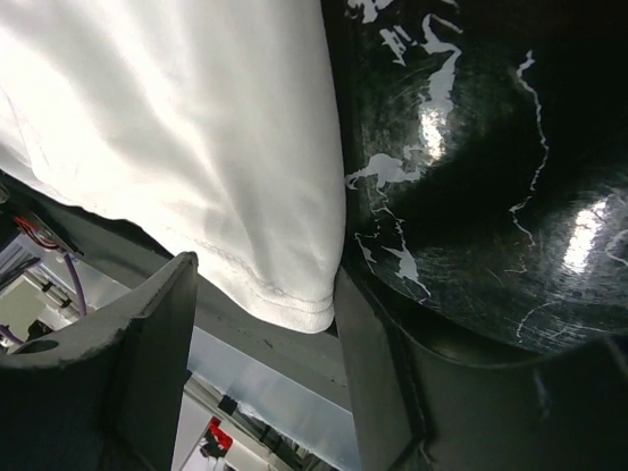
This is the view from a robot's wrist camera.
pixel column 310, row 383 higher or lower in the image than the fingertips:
Lower.
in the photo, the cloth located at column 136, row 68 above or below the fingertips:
Above.
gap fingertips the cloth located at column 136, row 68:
7.3 cm.
